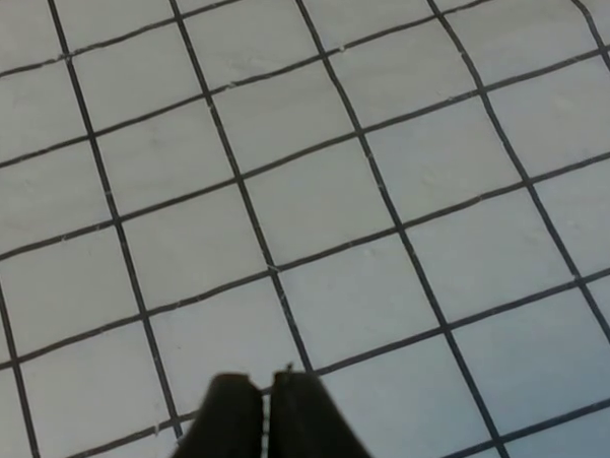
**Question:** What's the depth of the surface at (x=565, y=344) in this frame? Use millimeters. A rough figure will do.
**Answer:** Approximately 305 mm

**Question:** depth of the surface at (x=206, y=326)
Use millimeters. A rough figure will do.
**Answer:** Approximately 311 mm

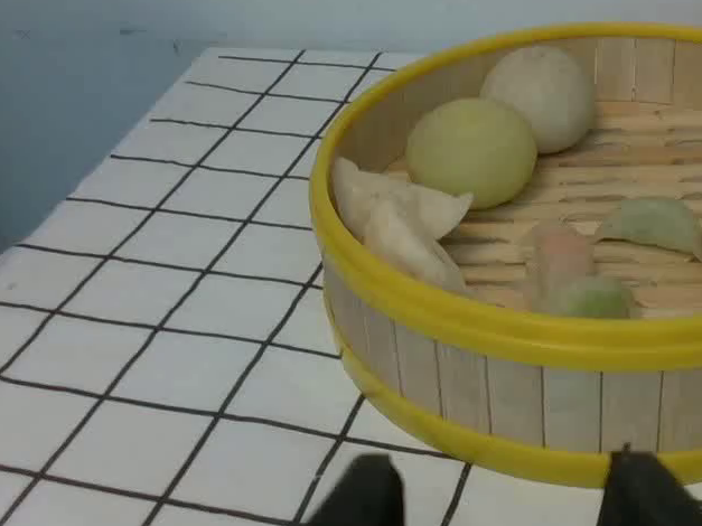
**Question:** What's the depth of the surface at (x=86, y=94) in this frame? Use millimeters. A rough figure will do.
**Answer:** Approximately 694 mm

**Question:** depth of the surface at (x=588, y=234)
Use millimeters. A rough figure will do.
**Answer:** Approximately 390 mm

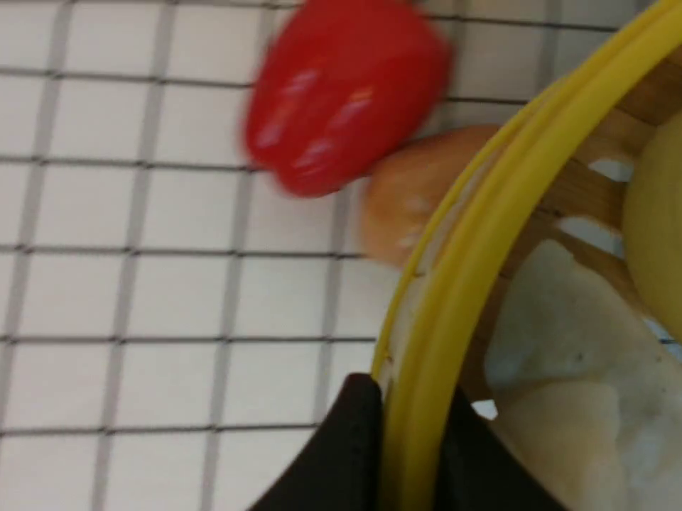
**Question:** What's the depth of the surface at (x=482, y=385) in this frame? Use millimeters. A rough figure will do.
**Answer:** Approximately 109 mm

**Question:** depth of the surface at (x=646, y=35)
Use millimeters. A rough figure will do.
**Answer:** Approximately 85 mm

